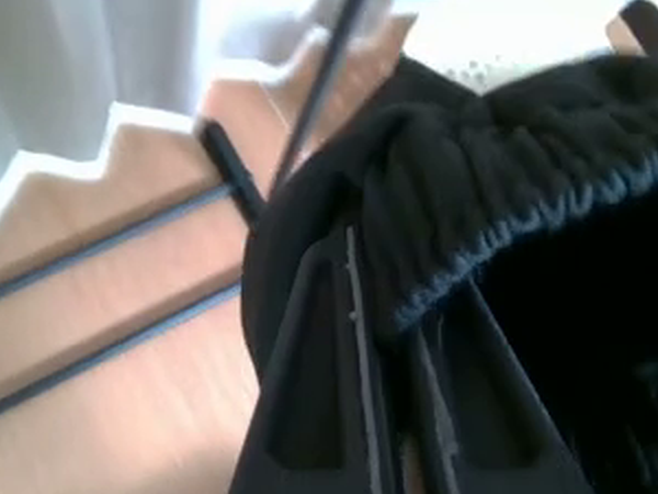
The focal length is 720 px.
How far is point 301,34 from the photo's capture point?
1266mm

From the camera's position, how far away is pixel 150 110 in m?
1.23

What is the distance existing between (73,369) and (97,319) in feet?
0.29

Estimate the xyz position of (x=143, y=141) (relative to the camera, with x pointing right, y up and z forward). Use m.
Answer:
(-0.334, 0.188, 1.284)

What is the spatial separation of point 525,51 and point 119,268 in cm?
77.6

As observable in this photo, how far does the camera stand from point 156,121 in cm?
127.7

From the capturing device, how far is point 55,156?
1206 mm

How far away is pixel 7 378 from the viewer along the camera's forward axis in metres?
1.09

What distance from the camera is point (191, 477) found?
3.611 ft

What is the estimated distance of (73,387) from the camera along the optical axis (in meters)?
1.12

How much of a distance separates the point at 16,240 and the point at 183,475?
18.63 inches

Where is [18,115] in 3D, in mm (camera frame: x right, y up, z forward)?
(-460, 194, 1056)

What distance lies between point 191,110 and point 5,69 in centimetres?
37.1

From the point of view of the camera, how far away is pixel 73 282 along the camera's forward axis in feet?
3.83

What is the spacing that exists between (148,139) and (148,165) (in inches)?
2.08

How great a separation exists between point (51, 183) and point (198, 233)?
0.26m

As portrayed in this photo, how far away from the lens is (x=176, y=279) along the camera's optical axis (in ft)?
3.96

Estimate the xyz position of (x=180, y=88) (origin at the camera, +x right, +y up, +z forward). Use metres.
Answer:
(-0.246, 0.260, 1.190)
